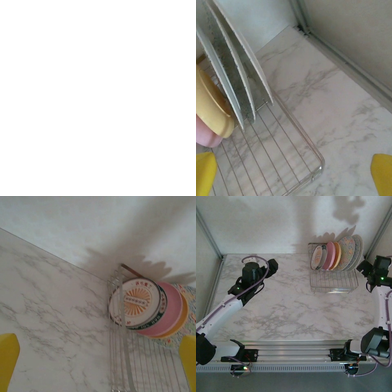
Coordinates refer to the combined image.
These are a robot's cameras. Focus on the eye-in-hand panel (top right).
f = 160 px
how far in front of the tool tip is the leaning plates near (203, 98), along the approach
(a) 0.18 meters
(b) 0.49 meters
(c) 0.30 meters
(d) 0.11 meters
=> a
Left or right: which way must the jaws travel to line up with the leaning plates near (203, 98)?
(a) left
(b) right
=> a
